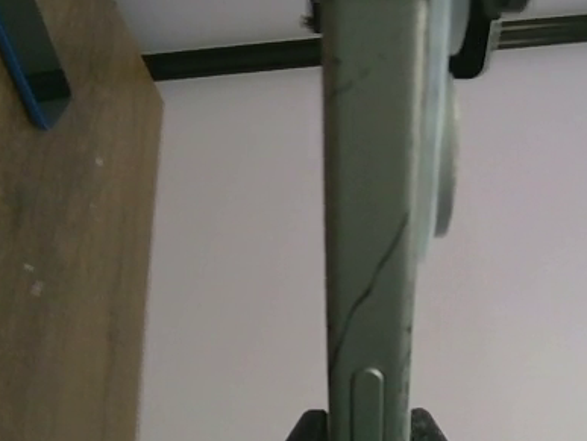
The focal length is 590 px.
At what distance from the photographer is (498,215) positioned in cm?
71.7

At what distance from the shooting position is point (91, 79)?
0.634 m

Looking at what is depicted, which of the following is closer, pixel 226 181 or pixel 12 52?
pixel 12 52

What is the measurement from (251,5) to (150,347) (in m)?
0.462

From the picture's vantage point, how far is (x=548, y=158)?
29.47 inches

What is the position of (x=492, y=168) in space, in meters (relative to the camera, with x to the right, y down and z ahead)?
(0.259, -0.067, 0.750)

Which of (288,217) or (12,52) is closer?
(12,52)

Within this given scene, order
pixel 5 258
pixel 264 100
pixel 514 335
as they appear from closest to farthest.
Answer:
pixel 5 258 → pixel 514 335 → pixel 264 100

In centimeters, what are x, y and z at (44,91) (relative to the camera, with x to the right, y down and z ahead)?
(-20.4, -10.7, 51.2)

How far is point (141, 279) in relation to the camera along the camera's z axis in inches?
28.29

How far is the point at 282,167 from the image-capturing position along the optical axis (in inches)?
31.29

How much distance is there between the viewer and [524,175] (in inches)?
29.18

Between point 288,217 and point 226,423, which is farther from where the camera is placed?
point 288,217

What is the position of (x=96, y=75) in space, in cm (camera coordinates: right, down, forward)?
(-20.6, -15.4, 64.9)

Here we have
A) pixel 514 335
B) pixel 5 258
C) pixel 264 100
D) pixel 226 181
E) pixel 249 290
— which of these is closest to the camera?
pixel 5 258

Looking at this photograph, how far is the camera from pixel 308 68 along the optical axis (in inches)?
34.28

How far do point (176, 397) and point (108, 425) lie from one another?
0.321ft

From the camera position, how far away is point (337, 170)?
5.1 centimetres

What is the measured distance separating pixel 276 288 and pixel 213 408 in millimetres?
153

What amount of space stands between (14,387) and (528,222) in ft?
1.871

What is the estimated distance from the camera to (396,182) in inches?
2.01

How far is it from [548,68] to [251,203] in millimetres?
466

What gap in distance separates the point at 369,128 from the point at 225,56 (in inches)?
33.77
